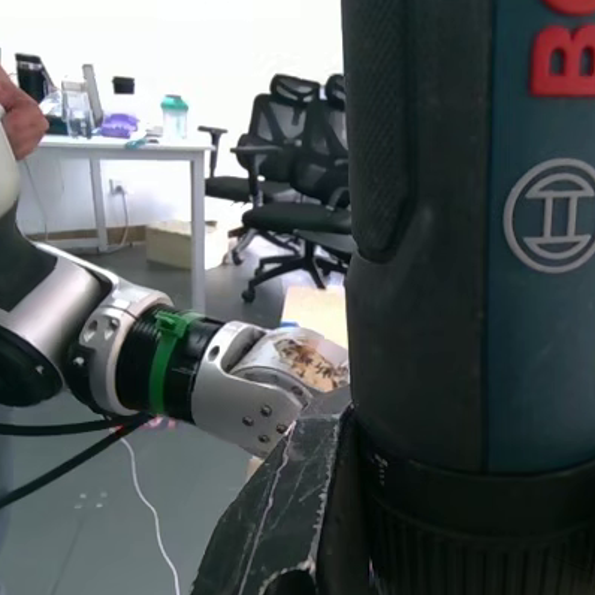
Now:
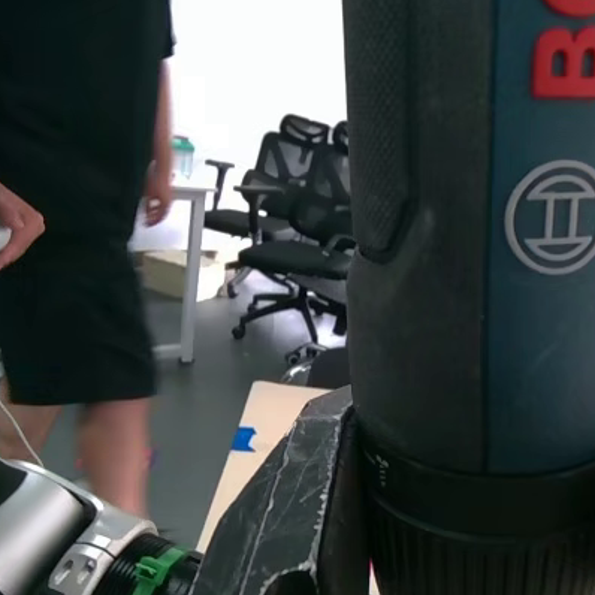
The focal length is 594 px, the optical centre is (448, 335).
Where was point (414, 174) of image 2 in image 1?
on the gripper
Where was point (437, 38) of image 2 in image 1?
on the gripper
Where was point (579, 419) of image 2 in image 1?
on the gripper
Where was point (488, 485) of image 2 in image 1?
on the gripper
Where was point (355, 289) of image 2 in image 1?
on the gripper
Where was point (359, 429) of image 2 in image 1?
on the gripper
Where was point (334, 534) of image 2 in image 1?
on the gripper
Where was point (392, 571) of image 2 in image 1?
on the gripper
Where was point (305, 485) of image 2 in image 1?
on the gripper
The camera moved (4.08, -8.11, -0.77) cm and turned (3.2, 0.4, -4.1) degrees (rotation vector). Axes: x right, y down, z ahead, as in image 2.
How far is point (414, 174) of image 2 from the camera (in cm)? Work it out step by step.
Same point in image 1: it moves with the camera, so can't triangulate
Depth ≈ 6.1 cm
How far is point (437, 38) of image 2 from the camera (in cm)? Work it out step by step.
Same point in image 1: it moves with the camera, so can't triangulate
Depth ≈ 5.6 cm
